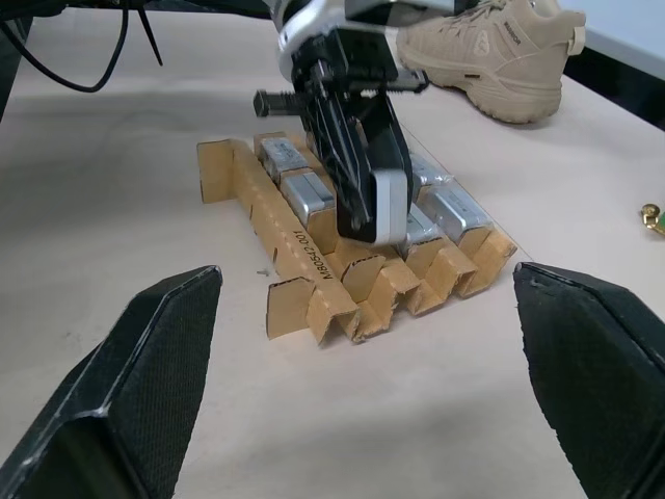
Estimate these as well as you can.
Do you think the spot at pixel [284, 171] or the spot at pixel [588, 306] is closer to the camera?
spot at pixel [588, 306]
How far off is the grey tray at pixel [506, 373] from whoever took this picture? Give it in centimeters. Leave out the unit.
Grey tray not found
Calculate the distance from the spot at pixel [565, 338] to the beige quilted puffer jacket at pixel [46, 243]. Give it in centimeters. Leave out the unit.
Not found
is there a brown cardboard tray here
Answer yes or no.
Yes
